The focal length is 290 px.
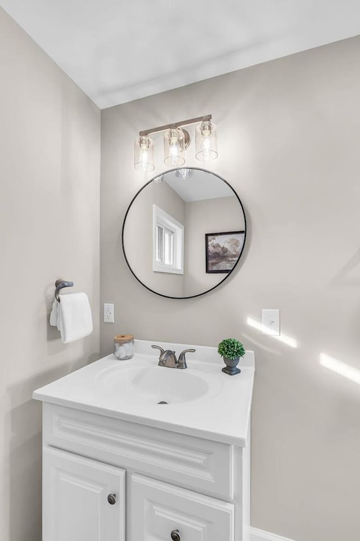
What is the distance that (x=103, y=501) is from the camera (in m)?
1.02

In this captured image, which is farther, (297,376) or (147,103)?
(147,103)

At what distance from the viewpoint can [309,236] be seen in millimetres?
1339

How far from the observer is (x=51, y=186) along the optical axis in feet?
4.60

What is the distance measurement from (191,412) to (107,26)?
5.28 feet

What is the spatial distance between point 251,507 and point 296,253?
1.28m

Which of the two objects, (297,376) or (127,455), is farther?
(297,376)

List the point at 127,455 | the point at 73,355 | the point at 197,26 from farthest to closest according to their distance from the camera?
the point at 73,355 → the point at 197,26 → the point at 127,455

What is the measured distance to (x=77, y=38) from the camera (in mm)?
1307

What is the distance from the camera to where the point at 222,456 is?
0.86 meters

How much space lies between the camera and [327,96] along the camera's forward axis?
1.32 m

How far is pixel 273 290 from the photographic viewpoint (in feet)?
4.57

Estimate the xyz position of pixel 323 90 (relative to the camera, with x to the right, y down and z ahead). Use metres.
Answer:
(0.67, -0.84, 1.33)

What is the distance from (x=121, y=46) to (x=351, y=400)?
6.35 ft

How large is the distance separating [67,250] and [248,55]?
52.3 inches

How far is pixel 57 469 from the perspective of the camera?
1.11 meters

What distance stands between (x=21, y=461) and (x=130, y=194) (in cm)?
141

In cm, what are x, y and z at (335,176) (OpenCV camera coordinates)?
(71, -43, 130)

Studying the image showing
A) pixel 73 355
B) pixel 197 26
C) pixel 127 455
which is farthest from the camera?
pixel 73 355

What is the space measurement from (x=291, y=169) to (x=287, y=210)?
0.20m

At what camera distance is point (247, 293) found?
1.44 meters

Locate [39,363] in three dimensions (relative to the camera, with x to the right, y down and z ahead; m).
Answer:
(-0.66, 0.44, 1.34)

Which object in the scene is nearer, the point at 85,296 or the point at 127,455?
the point at 127,455
